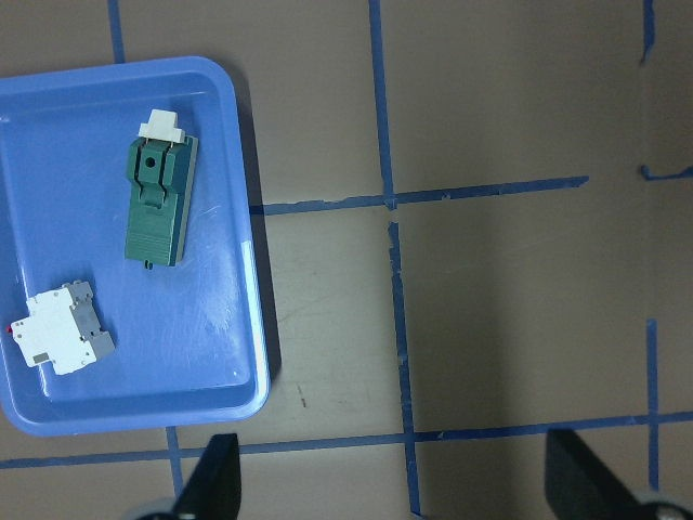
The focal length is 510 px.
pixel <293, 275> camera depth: 47.5 cm
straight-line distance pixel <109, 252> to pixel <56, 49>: 18.3 cm
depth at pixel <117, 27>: 43.7 cm
